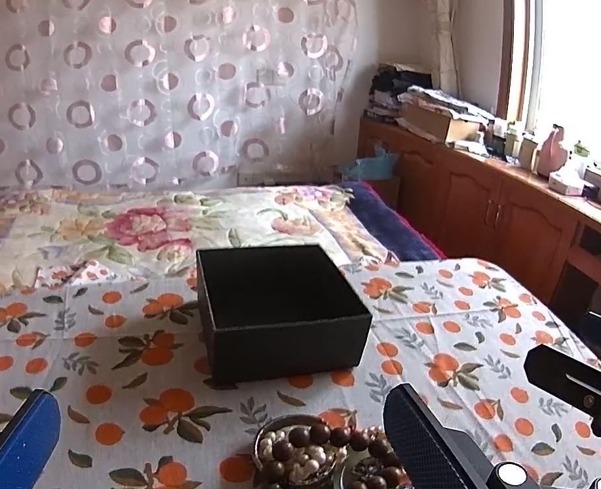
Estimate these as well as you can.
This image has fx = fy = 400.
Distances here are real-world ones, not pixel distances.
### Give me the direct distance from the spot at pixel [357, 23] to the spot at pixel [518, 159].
Taking depth into account, the spot at pixel [357, 23] and the spot at pixel [518, 159] are 1.19 m apart.

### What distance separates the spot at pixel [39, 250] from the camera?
The camera sees the spot at pixel [39, 250] at a depth of 0.93 m.

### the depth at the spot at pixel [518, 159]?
The spot at pixel [518, 159] has a depth from the camera of 1.72 m.

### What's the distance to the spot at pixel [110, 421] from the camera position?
Relative to the camera, the spot at pixel [110, 421] sits at a depth of 0.25 m.

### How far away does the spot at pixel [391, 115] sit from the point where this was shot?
By my estimate, the spot at pixel [391, 115] is 2.22 m from the camera.

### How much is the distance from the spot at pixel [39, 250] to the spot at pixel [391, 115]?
The 3D distance between the spot at pixel [39, 250] and the spot at pixel [391, 115] comes to 1.94 m.

